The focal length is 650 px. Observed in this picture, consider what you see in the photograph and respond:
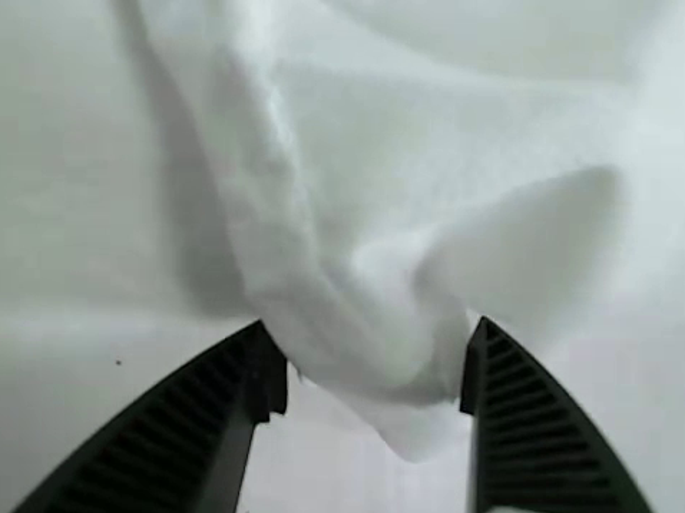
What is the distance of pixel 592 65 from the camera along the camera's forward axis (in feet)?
0.366

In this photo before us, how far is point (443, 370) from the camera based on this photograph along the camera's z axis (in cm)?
13.8

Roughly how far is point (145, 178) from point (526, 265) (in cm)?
7.8

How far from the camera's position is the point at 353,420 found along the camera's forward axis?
15.4 cm

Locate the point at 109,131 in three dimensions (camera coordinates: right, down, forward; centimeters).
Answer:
(-3.8, -2.0, 10.4)

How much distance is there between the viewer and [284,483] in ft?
0.539

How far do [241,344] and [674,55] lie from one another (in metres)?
0.092

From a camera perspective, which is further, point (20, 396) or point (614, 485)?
point (20, 396)

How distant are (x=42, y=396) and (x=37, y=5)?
0.266 feet

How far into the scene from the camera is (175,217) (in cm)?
11.5

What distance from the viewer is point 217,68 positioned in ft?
0.333

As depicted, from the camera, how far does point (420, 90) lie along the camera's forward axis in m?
0.111

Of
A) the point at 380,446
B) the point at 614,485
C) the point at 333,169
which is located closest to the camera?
the point at 614,485

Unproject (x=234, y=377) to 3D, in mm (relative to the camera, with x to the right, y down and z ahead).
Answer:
(-19, 22, 115)

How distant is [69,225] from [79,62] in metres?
0.030

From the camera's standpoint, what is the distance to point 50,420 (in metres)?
0.139

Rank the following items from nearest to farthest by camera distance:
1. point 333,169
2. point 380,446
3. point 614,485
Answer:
point 614,485
point 333,169
point 380,446

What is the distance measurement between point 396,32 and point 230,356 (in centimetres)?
6.4

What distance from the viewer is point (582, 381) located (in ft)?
0.518

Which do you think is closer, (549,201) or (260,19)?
(260,19)

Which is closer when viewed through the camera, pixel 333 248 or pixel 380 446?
pixel 333 248

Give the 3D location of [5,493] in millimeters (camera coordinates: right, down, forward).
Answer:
(-79, 56, 150)
